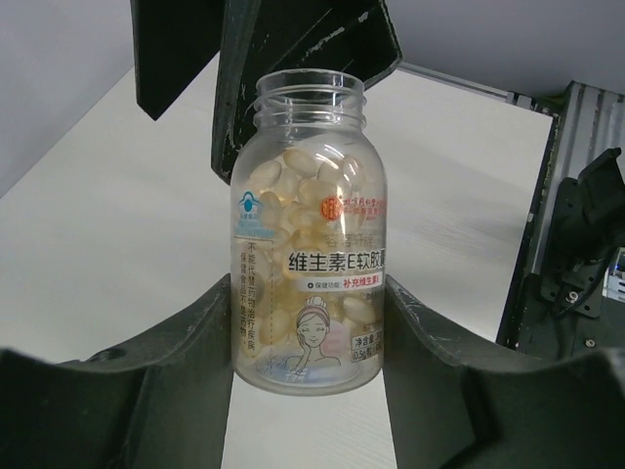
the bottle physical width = 0.049 metres
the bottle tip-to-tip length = 0.094 metres
